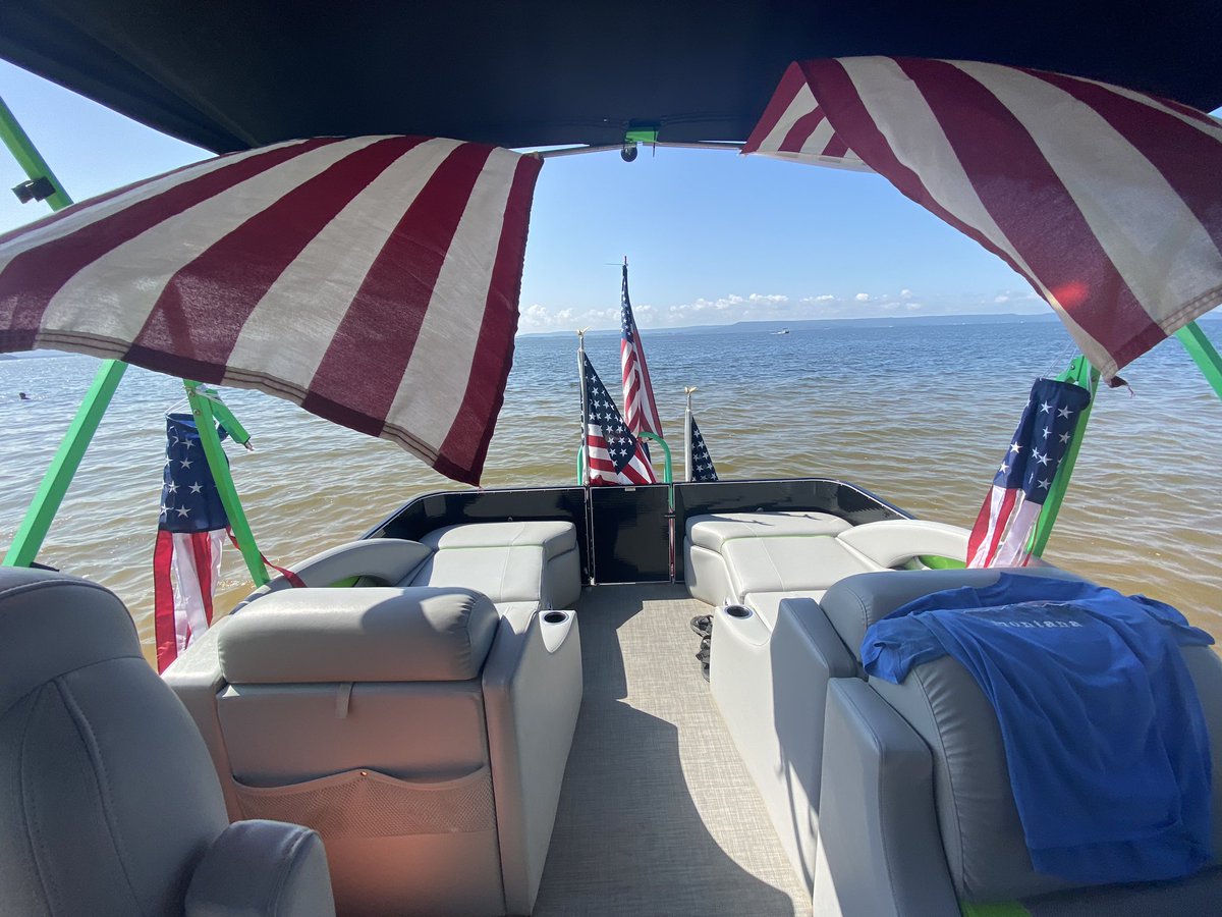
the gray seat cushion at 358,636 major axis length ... 0.6 m
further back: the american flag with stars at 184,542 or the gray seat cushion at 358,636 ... The american flag with stars
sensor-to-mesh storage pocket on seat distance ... 1.4 m
